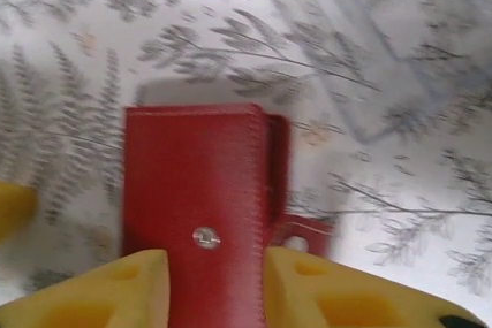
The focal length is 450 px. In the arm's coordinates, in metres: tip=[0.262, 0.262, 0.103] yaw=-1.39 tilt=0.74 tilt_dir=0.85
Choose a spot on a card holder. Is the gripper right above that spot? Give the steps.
Card holder: pixel (202, 203)
Going straight down, the gripper lands at: (331, 213)
Error right in the picture ~ -0.045 m
Error up in the picture ~ 0.005 m
Picture right, in the arm's axes = (cos(yaw), sin(yaw)) = (cos(-1.39), sin(-1.39)) = (0.180, -0.984)
Picture up, in the arm's axes = (-sin(yaw), cos(yaw)) = (0.984, 0.180)
Move = error right * picture right + error up * picture up = -0.045 * (0.180, -0.984) + 0.005 * (0.984, 0.180) = (-0.003, 0.045) m
Target = tip + move = (0.262, 0.262) + (-0.003, 0.045) = (0.259, 0.307) m
Distance to move = sqrt((-0.003)**2 + 0.045**2) = 0.045 m
Lined up (within 0.02 m)? 0.045 >= 0.02, so no
